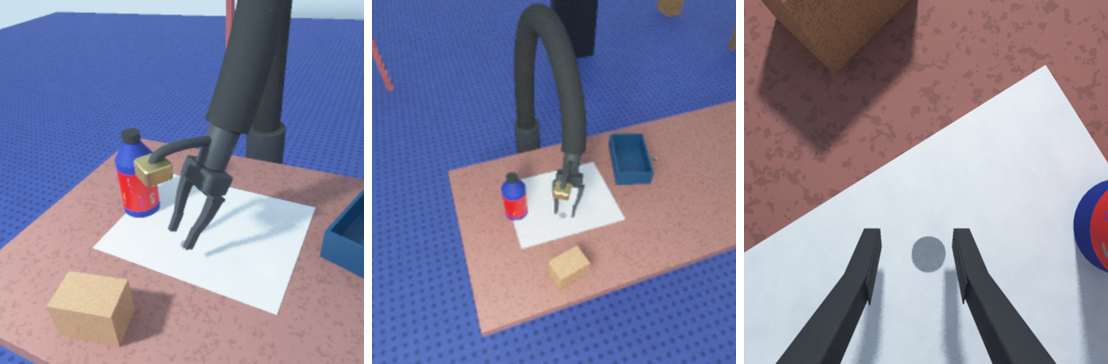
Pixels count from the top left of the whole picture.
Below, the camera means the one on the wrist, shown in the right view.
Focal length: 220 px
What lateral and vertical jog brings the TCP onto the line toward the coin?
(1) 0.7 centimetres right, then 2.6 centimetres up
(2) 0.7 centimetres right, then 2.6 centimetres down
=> (2) 0.7 centimetres right, then 2.6 centimetres down
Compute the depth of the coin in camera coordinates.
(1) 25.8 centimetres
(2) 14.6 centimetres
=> (2) 14.6 centimetres
